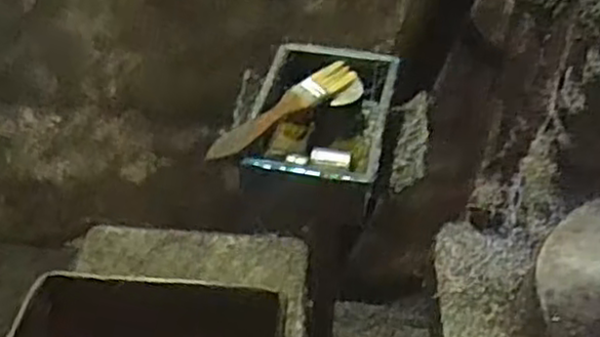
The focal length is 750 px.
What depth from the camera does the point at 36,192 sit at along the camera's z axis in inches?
65.99

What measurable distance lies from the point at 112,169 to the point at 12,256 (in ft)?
1.230

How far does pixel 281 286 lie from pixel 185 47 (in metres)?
0.612

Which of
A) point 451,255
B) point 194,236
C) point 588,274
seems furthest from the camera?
point 194,236

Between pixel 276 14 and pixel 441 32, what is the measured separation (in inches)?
13.03

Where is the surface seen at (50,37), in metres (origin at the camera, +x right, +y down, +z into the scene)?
(-0.466, -0.245, 1.404)

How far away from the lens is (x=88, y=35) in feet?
4.546

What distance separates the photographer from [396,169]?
0.565 metres

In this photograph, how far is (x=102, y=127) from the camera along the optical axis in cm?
154.4

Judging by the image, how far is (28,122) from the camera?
5.110 feet

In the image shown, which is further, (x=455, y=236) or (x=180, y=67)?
(x=180, y=67)

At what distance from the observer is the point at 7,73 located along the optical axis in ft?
4.809

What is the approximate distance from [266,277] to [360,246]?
52.3 cm

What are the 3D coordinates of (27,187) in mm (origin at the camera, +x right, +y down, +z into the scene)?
(-609, 43, 1668)

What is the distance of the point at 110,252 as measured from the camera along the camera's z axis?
1010 millimetres

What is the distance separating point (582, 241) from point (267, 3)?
1.012 meters

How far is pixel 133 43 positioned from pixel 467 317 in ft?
3.464

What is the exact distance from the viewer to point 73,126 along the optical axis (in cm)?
155.9

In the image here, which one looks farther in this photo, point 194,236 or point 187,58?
point 187,58

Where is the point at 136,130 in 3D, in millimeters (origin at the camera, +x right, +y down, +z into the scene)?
(-332, -77, 1529)

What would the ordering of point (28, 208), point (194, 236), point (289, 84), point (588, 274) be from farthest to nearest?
point (28, 208) > point (194, 236) > point (289, 84) > point (588, 274)

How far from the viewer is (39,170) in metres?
1.640

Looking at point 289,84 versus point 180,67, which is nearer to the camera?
point 289,84
